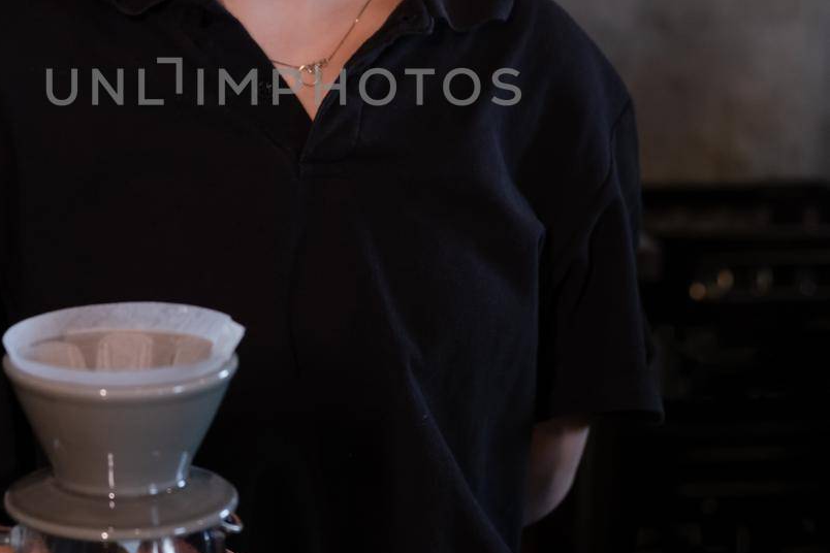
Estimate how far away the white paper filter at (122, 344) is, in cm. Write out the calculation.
Edge pixels: (2, 343), (240, 343)
True size ≈ 11.6 cm
Size in the image = 240 − 2 = 238 px
Focal length ≈ 1690 px
Distance from the camera = focal length × true size ÷ size in the image = 1690 × 11.6 ÷ 238 = 82.4 cm
